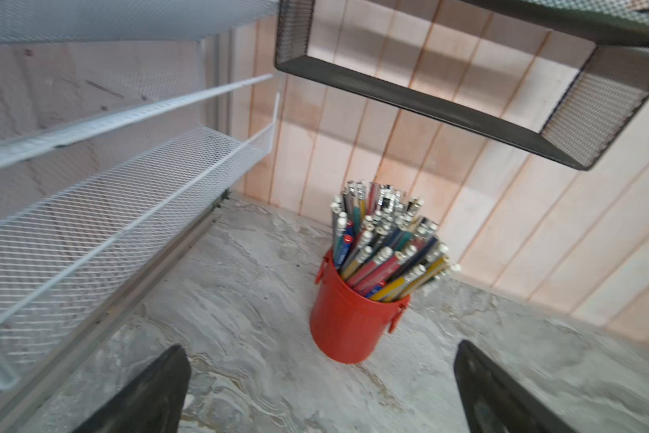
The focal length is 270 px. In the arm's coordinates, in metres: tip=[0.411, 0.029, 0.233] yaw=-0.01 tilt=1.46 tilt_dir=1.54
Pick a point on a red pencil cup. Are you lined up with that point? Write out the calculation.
Red pencil cup: at (351, 319)
Where the gripper would land if lowered straight down: below the picture
Offset right in the picture ≈ 0.061 m
Offset up in the picture ≈ 0.114 m
Picture right, in the arm's axes = (cos(yaw), sin(yaw)) = (cos(-0.01), sin(-0.01)) = (1.000, -0.010)
Picture up, in the arm's axes = (-sin(yaw), cos(yaw)) = (0.010, 1.000)
Move = offset right × picture right + offset up × picture up = 0.061 × (1.000, -0.010) + 0.114 × (0.010, 1.000) = (0.062, 0.113) m
Target = tip + move = (0.411, 0.029) + (0.062, 0.113) = (0.473, 0.142) m
Distance to move = √(0.062² + 0.113²) = 0.129 m
Lined up (within 0.02 m)? 0.129 ≥ 0.02, so no
